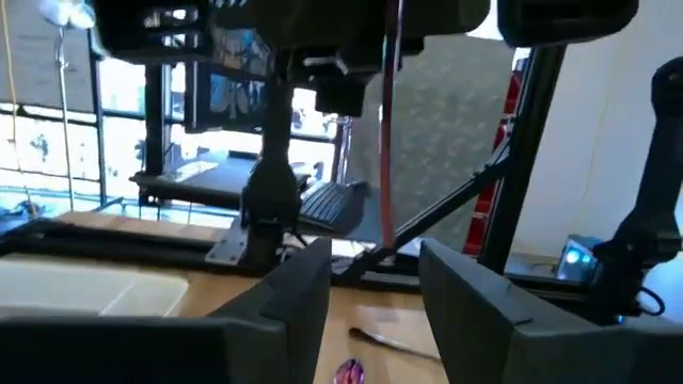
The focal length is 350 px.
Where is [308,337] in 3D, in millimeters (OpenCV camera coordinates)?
(-8, 30, 73)

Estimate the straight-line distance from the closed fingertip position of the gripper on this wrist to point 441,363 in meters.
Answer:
0.358

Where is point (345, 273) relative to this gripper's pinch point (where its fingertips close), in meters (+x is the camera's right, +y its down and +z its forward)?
(-0.009, 0.100, 0.420)

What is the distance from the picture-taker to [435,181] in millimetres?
2199

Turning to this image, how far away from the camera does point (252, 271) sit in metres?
0.516

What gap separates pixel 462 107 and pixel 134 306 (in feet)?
6.761

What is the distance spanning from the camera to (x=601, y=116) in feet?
7.359

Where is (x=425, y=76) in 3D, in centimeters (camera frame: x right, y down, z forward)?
(48.5, -71.7, 206.8)

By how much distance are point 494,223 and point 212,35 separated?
48.1cm

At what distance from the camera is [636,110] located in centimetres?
219.6

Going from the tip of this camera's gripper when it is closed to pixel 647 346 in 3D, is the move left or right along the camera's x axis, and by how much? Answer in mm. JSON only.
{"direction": "right", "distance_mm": 21}

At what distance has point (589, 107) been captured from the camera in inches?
88.50

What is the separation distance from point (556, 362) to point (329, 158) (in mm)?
2643

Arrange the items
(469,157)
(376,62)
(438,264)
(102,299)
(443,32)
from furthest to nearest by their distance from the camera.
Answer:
(469,157) → (102,299) → (376,62) → (443,32) → (438,264)

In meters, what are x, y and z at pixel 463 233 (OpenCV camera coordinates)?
(0.741, 0.233, 2.142)

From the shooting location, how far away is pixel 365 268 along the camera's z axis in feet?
1.739

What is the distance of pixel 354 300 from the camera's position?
0.504m

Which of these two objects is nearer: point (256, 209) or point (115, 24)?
point (115, 24)

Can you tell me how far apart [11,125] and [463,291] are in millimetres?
3675

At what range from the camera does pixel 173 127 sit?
1.050m

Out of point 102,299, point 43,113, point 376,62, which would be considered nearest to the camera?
point 376,62

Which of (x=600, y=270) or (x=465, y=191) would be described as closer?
(x=465, y=191)

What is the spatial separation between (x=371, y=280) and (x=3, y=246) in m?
0.532

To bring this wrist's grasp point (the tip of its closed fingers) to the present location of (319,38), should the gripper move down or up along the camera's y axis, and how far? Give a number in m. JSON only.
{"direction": "up", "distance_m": 0.068}

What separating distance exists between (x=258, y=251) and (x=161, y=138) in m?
0.685

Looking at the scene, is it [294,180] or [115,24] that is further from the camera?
[294,180]

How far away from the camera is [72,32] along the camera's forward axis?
2.555 metres
